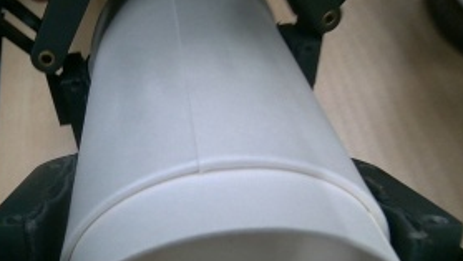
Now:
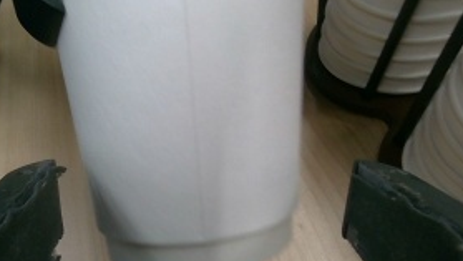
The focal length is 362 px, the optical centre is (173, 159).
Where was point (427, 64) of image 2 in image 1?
out of view
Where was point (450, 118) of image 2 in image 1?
out of view
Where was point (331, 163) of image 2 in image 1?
[442, 134]
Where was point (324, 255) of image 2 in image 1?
hidden
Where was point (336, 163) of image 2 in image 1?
[449, 135]
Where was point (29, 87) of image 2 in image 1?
hidden
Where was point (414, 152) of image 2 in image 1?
out of view
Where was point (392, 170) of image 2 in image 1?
on the gripper
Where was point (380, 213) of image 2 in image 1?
on the gripper
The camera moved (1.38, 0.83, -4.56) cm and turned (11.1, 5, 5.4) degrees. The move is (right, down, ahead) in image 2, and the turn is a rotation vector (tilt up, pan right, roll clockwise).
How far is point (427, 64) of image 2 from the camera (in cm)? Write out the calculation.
In image 1: out of view, so can't triangulate
Depth by eye ≈ 20.5 cm
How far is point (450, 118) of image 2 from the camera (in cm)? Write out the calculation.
In image 1: out of view, so can't triangulate
Depth by eye ≈ 16.0 cm
